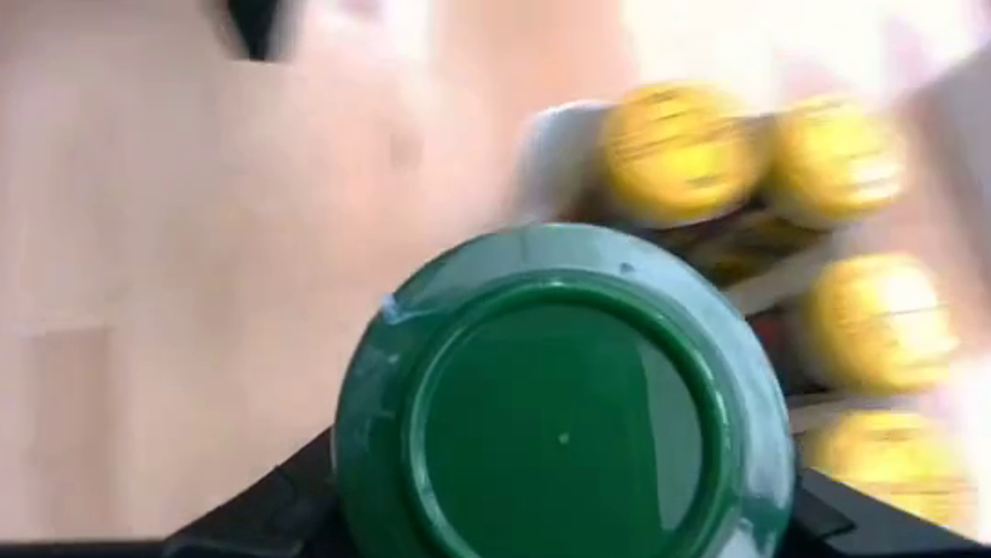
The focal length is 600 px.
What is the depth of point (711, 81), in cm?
35.5
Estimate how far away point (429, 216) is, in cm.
29.6
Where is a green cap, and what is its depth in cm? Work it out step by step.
Location: (565, 453)
Endpoints: (336, 440), (787, 440)
Apparent size = 787 - 336 = 451 px
Real size ≈ 4.9 cm
Depth = focal length * real size / apparent size = 600 * 4.9 / 451 = 6.5 cm
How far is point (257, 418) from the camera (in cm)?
25.4
